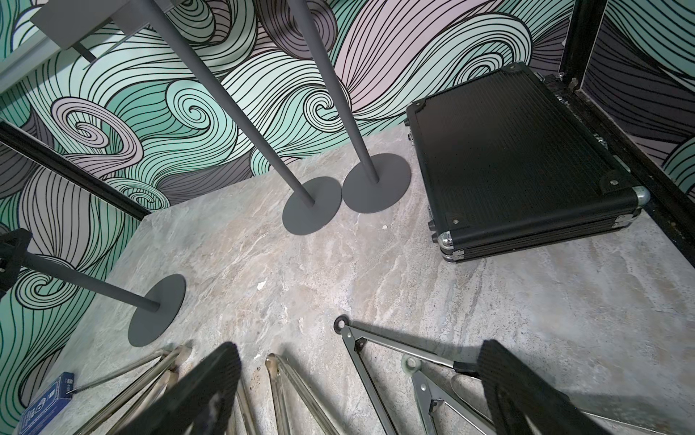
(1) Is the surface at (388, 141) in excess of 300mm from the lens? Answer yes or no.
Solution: yes
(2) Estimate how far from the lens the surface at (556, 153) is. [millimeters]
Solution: approximately 310mm
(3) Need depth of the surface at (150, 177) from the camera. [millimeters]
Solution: approximately 729mm
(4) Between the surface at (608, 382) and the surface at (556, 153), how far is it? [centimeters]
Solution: approximately 23.5cm
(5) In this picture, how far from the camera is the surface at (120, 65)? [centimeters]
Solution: approximately 50.5cm
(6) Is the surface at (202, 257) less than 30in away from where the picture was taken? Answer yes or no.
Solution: yes
